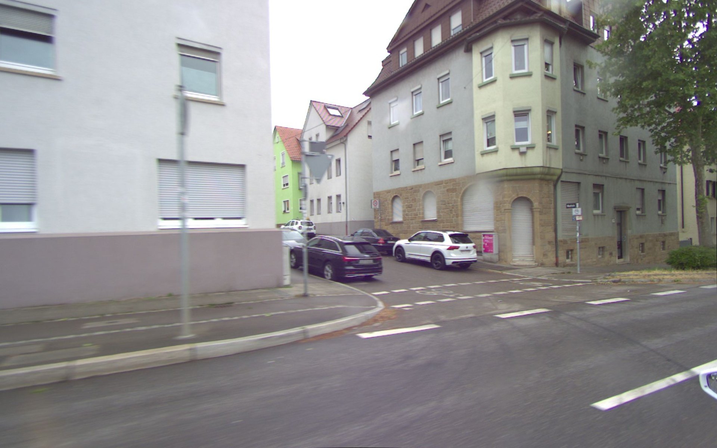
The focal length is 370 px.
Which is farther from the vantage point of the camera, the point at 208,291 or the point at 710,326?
the point at 208,291

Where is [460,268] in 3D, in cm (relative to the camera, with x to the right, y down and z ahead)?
(432, 173, 1597)

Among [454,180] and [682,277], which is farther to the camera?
[454,180]

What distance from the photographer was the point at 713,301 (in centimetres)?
827

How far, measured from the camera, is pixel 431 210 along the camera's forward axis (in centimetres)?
2239

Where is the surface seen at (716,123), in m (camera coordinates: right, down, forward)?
(15.44, -4.30, 15.97)

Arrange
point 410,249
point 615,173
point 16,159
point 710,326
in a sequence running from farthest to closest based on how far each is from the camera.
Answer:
point 615,173 > point 410,249 > point 16,159 > point 710,326

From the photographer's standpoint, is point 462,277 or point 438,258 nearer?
point 462,277

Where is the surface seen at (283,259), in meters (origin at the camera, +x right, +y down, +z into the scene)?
(-2.31, 0.94, 10.90)

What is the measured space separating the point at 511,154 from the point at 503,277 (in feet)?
22.0

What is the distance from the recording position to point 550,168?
689 inches

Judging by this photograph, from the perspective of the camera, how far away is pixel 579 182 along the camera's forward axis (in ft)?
64.9

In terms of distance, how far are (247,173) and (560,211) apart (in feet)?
53.2

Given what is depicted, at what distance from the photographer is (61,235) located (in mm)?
7917

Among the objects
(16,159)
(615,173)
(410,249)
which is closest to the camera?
(16,159)

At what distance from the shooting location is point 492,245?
59.2 feet

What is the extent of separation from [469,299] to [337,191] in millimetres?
23728

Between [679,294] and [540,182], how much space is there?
30.0ft

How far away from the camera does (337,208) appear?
3195cm

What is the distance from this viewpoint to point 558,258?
1855cm

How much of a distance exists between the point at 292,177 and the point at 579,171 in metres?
28.6

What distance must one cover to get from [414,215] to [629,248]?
13465 mm

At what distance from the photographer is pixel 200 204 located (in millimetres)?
9595
